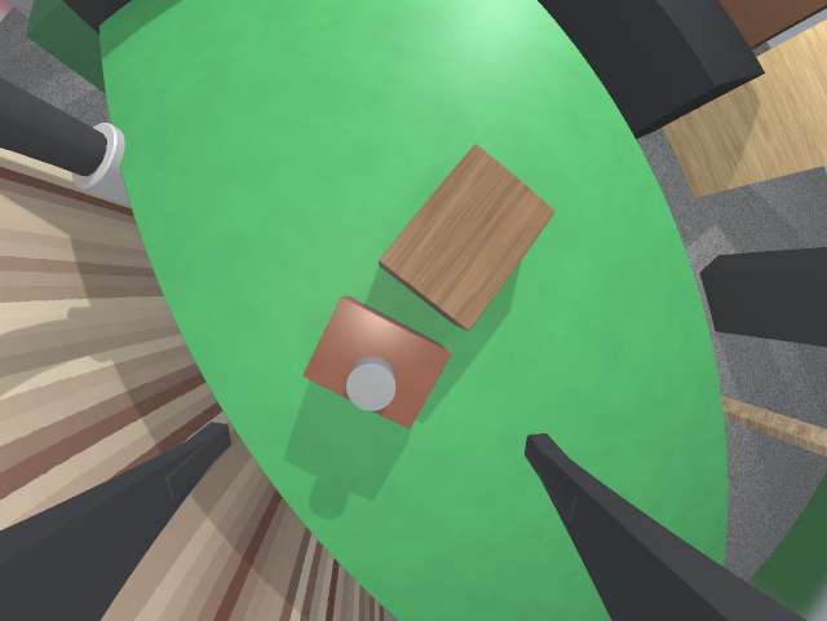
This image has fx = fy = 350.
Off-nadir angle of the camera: 6°
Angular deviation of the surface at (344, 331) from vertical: 90°
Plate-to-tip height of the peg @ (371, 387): 27 mm
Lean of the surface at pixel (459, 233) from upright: 90°
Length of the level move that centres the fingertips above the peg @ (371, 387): 17 mm
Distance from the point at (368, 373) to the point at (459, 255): 119 mm
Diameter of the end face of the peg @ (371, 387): 37 mm
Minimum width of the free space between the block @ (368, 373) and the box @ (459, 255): 23 mm
